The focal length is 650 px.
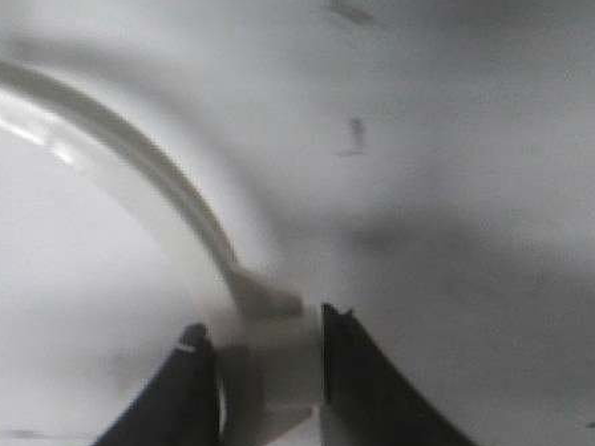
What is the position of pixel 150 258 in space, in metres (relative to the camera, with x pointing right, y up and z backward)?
(-0.034, -0.008, -0.150)

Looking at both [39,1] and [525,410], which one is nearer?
[39,1]

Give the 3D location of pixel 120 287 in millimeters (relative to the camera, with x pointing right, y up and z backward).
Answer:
(-42, -15, -152)

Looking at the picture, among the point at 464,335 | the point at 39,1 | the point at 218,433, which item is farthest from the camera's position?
the point at 464,335

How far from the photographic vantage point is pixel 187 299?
0.154 meters

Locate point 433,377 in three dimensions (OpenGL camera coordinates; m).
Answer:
(0.032, -0.037, -0.160)

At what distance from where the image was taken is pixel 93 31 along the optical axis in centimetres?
13.5

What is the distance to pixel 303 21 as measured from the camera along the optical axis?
13.6 cm

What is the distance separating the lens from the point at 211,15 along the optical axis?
0.442 feet

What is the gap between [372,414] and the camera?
84 millimetres

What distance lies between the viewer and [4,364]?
0.515 feet

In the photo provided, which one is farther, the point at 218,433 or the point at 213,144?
the point at 213,144

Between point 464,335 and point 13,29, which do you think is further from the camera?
point 464,335

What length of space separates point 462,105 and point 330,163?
31 mm

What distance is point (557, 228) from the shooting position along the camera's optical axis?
0.151m

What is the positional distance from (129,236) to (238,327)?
0.165ft

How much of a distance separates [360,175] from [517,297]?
1.84 inches

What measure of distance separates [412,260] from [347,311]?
0.062 ft

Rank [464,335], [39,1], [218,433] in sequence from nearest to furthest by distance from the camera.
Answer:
[218,433] → [39,1] → [464,335]

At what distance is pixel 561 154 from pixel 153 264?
0.094 metres

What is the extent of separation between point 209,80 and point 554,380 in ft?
0.352

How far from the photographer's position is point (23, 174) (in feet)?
0.471

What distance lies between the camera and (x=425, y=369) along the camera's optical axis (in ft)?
0.524
